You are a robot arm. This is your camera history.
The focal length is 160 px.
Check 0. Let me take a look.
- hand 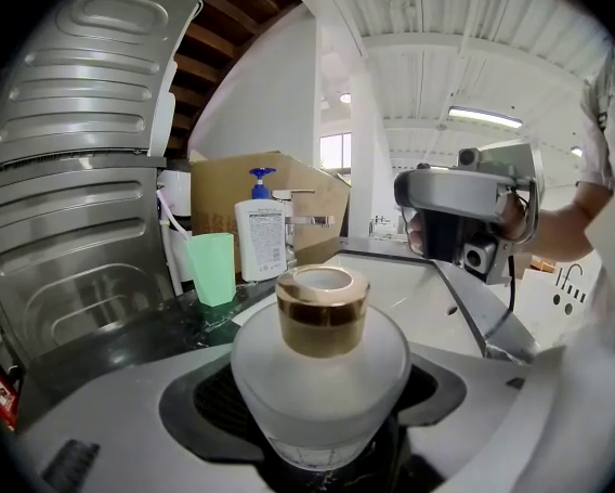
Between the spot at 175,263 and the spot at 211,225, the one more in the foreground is the spot at 175,263.
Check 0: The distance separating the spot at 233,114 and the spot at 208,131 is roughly 41.7 cm.
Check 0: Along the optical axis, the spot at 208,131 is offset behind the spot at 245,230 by 111.6 cm.
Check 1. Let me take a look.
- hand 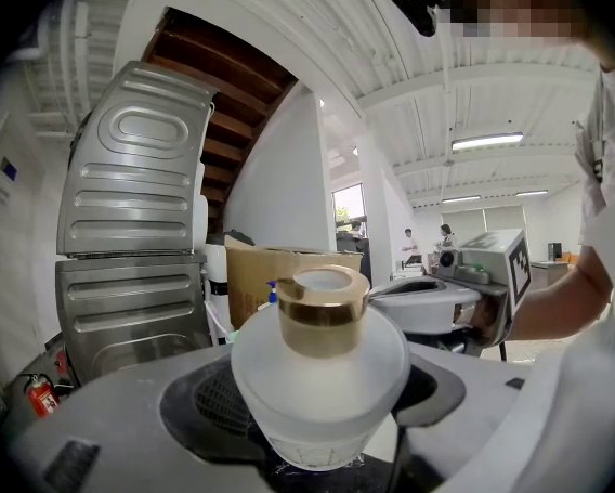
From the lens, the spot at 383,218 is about 167.6 cm away.
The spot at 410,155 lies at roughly 264.4 cm from the camera.
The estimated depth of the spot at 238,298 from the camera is 75.2 cm.
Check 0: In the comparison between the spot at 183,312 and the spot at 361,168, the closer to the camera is the spot at 183,312.
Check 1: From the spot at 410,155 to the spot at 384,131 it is 94.2 cm.
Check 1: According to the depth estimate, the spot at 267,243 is 156.8 cm from the camera.
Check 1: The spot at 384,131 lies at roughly 212.2 cm from the camera.
